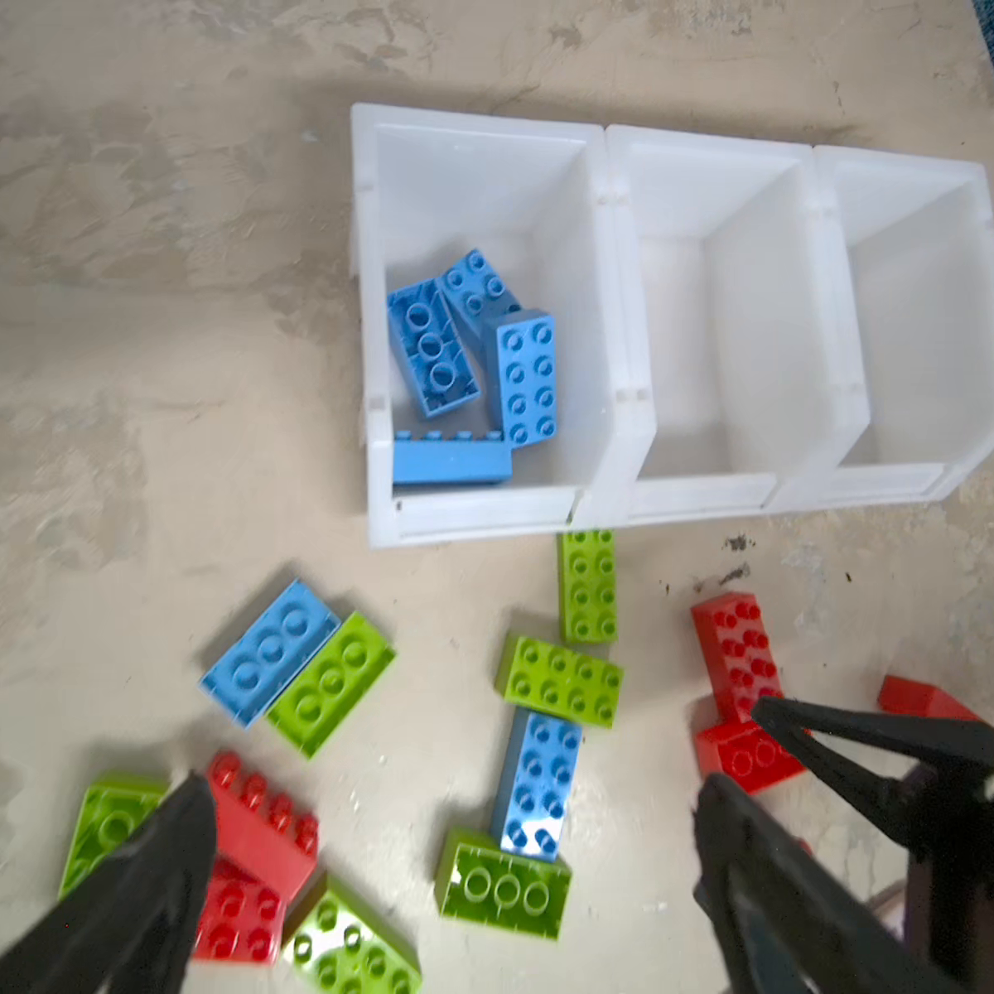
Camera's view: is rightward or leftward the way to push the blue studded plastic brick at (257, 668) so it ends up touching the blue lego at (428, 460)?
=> rightward
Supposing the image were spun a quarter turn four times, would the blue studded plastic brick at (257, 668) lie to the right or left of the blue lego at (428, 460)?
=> left
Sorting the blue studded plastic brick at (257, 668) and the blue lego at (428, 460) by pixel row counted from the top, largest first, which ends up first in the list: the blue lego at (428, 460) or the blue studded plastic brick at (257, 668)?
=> the blue studded plastic brick
